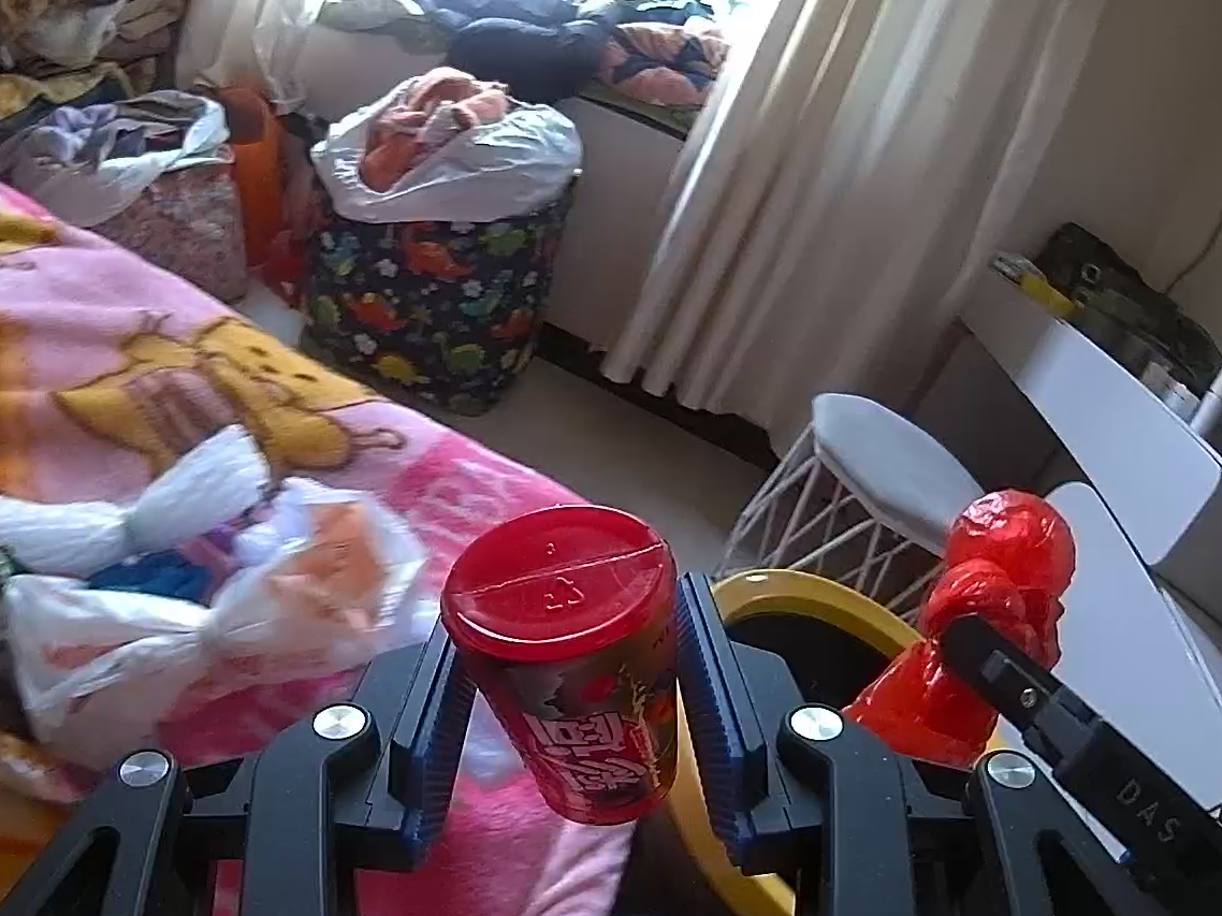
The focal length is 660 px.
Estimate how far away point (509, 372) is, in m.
1.398
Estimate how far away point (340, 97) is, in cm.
150.5
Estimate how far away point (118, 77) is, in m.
1.190
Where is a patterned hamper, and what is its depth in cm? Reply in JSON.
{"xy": [436, 310], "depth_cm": 120.2}
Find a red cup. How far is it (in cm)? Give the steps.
Location: (555, 611)
Opposite edges: (461, 667), (674, 663)
Span in the image = √((674 - 461)² + (667 - 663)²) = 213 px
Actual span ≈ 3.4 cm
Distance from the camera = focal length × actual span / span in the image = 660 × 3.4 / 213 = 10.5 cm
